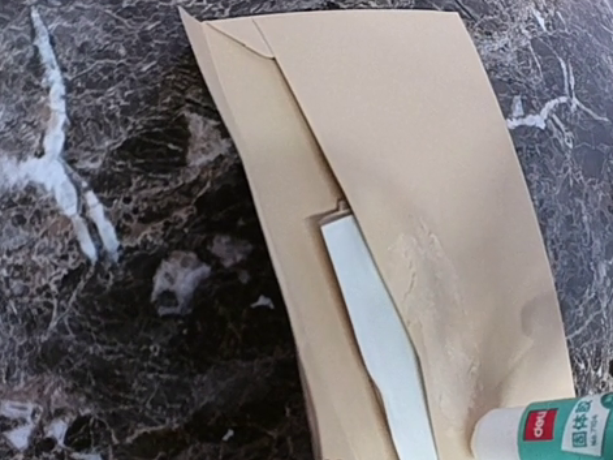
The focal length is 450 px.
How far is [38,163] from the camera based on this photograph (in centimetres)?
9.3

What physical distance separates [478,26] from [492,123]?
4.8 centimetres

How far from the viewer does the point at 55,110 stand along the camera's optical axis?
9.6cm

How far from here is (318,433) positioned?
4.44 inches

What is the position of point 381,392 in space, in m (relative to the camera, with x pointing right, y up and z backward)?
(0.021, -0.046, -0.121)

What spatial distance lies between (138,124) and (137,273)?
0.121 feet

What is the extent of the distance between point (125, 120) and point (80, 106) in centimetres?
1.3

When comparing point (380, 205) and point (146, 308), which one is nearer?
point (146, 308)

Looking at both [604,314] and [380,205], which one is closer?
[380,205]

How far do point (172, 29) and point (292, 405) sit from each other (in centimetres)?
10.7

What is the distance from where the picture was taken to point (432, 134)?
0.145 metres

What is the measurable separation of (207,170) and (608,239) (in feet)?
0.680

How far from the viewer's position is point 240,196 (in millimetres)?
115

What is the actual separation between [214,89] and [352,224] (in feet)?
0.174

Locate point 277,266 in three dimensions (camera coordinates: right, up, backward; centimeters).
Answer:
(-0.7, -0.9, -11.4)

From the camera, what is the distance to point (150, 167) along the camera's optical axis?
105 mm

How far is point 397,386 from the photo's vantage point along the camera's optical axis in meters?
0.123

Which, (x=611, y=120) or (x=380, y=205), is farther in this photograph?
(x=611, y=120)

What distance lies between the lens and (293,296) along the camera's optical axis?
0.114 meters

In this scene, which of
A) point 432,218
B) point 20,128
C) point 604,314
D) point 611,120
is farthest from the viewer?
point 611,120

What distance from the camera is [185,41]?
11.3 centimetres

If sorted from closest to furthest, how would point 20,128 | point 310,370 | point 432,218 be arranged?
point 20,128 → point 310,370 → point 432,218

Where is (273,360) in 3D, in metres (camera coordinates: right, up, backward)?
(-0.008, -0.034, -0.112)
